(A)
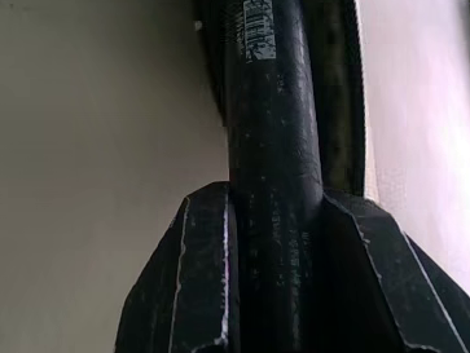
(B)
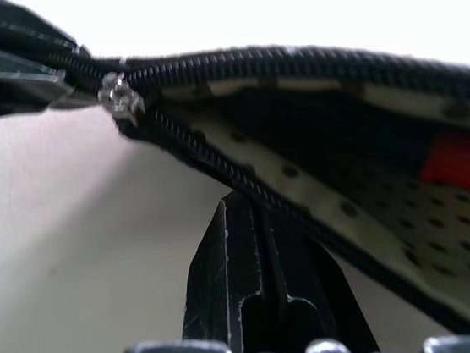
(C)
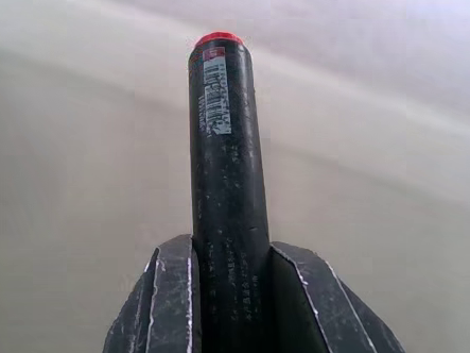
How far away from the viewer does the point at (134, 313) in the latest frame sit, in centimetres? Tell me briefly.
Close to 6.5 cm.
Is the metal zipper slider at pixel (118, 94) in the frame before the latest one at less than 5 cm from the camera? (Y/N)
N
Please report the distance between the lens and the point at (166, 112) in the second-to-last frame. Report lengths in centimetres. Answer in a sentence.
Its depth is about 7.1 cm.
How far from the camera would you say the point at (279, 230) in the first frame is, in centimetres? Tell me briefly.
8.3 cm from the camera.
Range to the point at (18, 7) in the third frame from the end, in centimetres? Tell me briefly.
Depth: 13.0 cm.
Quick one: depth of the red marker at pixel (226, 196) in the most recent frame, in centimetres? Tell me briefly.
9.1 cm.
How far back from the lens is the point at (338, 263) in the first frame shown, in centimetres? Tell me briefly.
Looks like 8.0 cm.
